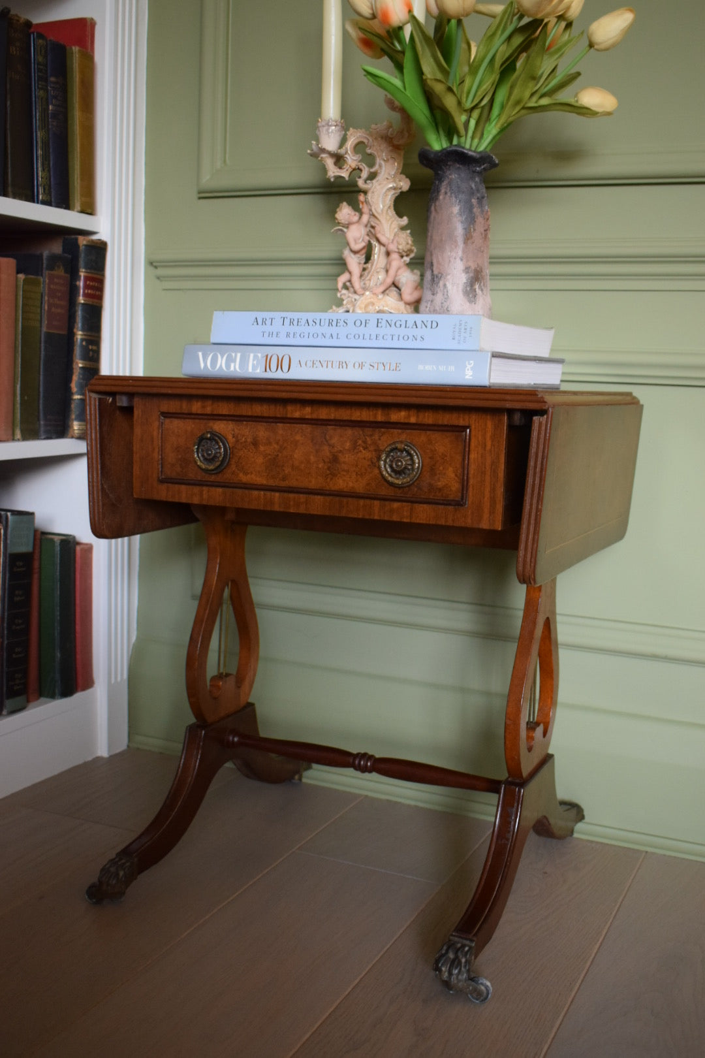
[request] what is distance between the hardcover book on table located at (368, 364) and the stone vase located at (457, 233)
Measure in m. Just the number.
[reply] 0.18
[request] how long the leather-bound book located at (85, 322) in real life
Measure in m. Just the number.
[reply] 0.23
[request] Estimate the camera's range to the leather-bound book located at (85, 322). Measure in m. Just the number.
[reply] 1.77
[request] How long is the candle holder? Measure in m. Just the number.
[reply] 0.22
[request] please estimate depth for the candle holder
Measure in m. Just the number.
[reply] 1.55
